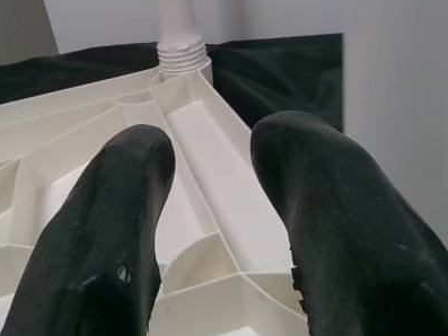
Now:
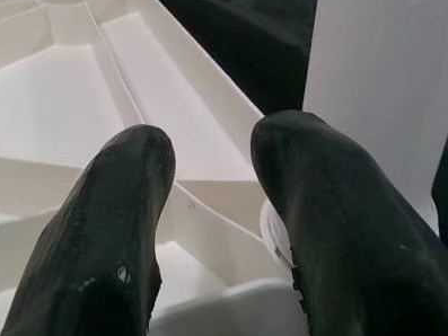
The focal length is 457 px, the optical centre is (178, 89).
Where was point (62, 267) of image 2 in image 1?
on the gripper
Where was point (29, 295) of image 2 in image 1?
on the gripper
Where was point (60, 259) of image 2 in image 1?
on the gripper
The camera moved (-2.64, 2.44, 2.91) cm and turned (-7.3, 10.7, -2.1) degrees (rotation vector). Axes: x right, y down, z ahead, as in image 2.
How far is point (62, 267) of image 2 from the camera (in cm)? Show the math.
Same point in image 1: it moves with the camera, so can't triangulate
Estimated depth ≈ 5.9 cm
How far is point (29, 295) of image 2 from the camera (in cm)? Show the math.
Same point in image 1: it moves with the camera, so can't triangulate
Estimated depth ≈ 5.9 cm
